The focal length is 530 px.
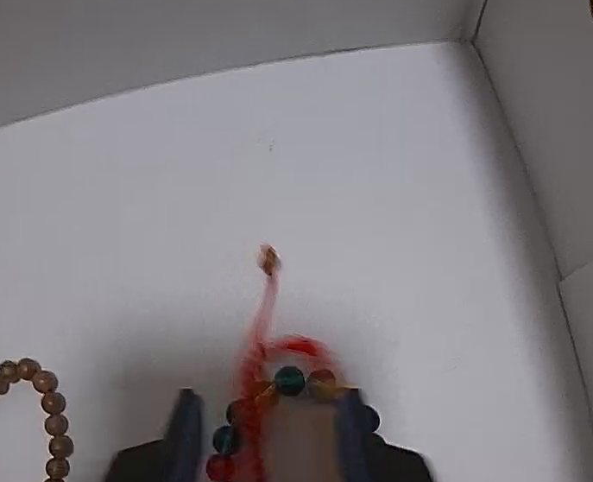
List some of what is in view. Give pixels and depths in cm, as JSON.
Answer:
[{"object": "white cardboard box", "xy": [174, 196], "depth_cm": 19.9}]

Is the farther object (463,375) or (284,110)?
(284,110)

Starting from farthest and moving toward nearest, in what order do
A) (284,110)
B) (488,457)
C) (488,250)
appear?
1. (284,110)
2. (488,250)
3. (488,457)

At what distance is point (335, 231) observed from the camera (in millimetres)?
191

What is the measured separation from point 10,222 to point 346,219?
137mm

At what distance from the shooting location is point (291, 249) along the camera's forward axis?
190 millimetres

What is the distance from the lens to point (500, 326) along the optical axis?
0.18 metres

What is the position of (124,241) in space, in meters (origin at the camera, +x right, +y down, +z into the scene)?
(-0.065, 0.000, 0.193)

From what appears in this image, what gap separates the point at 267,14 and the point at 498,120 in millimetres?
102

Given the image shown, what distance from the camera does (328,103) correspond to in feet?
0.69

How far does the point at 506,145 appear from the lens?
0.660ft

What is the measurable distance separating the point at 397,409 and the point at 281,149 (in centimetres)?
10.5

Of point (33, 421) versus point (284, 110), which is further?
point (284, 110)

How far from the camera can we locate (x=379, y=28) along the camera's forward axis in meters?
0.21

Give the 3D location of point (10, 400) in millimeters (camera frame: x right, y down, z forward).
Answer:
(-107, 59, 173)

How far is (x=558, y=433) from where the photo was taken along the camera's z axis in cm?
16.3

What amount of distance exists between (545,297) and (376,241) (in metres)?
0.07

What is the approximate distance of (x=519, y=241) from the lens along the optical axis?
18.8 cm
